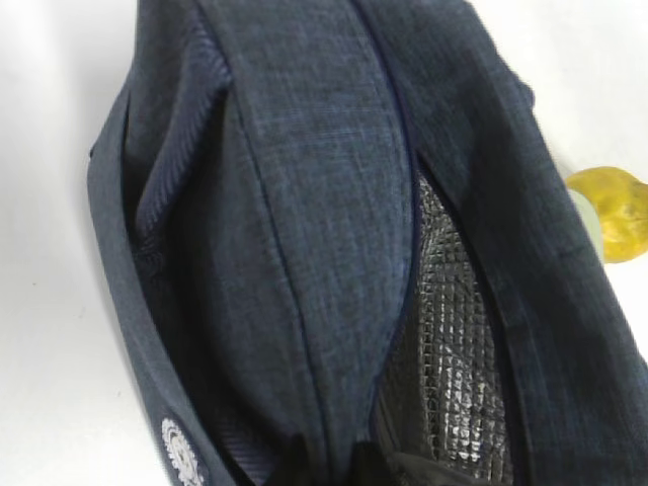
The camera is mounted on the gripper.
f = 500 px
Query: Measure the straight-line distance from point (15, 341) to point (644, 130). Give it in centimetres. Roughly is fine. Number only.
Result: 52
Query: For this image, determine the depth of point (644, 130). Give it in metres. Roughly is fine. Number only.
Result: 0.46
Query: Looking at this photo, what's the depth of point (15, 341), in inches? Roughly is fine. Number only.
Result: 10
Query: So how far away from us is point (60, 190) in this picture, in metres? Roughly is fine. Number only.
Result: 0.28
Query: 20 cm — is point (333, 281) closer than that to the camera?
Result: yes
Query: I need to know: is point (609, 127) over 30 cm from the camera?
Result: yes
